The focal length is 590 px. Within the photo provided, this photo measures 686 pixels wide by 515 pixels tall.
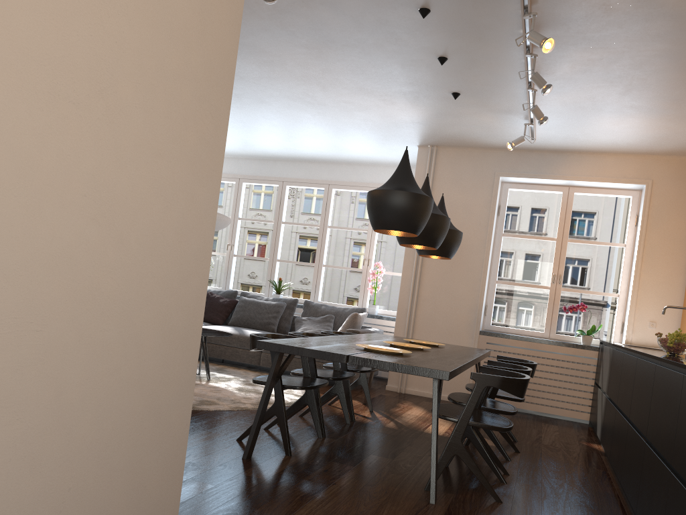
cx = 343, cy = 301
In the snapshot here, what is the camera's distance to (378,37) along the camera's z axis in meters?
4.09

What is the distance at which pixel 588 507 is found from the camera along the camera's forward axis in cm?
329

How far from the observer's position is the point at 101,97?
4.03 ft

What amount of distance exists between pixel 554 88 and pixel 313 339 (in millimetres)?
2720

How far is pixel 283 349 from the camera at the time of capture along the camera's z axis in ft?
10.7

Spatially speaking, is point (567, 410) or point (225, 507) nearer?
point (225, 507)

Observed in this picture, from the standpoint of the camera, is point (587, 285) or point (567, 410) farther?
point (587, 285)

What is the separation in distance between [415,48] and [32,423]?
3812mm

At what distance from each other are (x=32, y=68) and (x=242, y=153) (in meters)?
7.47

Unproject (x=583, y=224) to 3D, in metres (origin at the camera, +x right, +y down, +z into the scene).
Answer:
(21.80, -6.97, 53.63)

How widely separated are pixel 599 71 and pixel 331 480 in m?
3.34

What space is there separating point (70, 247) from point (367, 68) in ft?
12.9

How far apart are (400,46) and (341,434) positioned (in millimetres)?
2789

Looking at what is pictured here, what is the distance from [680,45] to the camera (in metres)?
3.66

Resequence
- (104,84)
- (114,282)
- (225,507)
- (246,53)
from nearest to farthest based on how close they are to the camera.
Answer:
1. (104,84)
2. (114,282)
3. (225,507)
4. (246,53)

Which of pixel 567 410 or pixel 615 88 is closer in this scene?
pixel 615 88

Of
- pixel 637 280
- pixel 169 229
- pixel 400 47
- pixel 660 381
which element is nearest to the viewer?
pixel 169 229

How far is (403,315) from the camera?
6697 mm

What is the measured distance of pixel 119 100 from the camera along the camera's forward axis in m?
1.28

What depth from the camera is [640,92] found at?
4436mm

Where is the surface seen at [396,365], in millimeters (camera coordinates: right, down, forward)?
(275, 329, 3062)

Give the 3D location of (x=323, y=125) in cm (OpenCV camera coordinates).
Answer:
(-21, -190, 637)

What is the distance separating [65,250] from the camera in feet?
3.90
